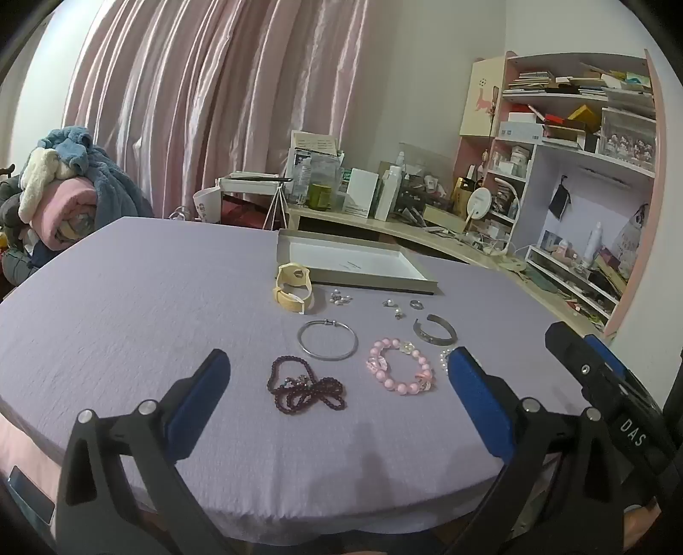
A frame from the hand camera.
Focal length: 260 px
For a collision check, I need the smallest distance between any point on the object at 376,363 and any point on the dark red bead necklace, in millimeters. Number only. 40
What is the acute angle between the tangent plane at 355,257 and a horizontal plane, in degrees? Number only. 2
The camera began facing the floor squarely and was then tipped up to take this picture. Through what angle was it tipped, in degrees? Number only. 65
